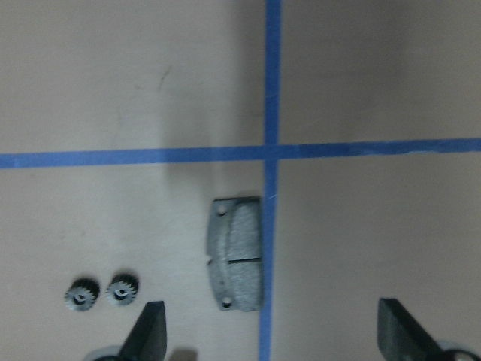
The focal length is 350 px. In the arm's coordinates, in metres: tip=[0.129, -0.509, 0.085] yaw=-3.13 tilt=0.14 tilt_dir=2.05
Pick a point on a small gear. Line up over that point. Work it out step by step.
Small gear: pixel (80, 296)
Spot straight below the gripper: (252, 232)
Error right in the picture ~ -0.129 m
Error up in the picture ~ -0.048 m
Picture right, in the arm's axes = (cos(yaw), sin(yaw)) = (cos(-3.13), sin(-3.13)) = (-1.000, -0.012)
Picture up, in the arm's axes = (-sin(yaw), cos(yaw)) = (0.012, -1.000)
Move = error right * picture right + error up * picture up = -0.129 * (-1.000, -0.012) + (-0.048) * (0.012, -1.000) = (0.128, 0.050) m
New position = tip + move = (0.129, -0.509) + (0.128, 0.050) = (0.257, -0.459) m
Length of the move = sqrt(0.128**2 + 0.050**2) = 0.137 m
Lined up to begin with (within 0.02 m)? 0.137 >= 0.02, so no
